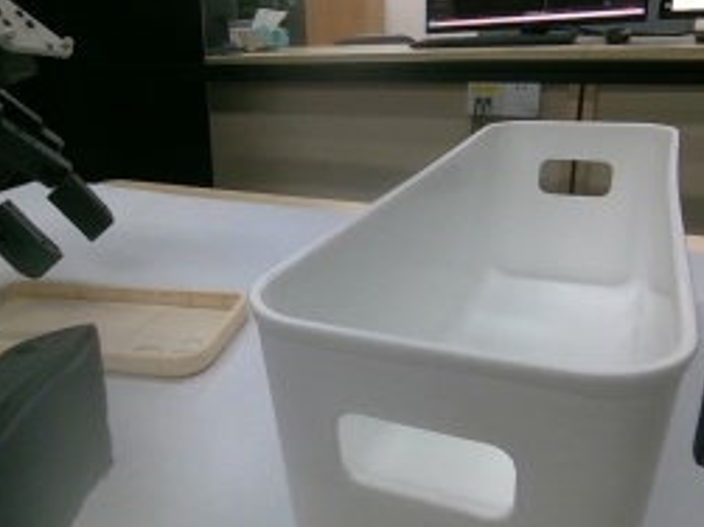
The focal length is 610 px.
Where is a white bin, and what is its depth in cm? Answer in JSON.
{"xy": [478, 323], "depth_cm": 32.8}
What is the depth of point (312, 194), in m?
1.814
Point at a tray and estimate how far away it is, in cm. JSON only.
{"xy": [164, 326], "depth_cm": 34.8}
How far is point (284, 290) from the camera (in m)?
0.163
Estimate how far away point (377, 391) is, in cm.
13.2
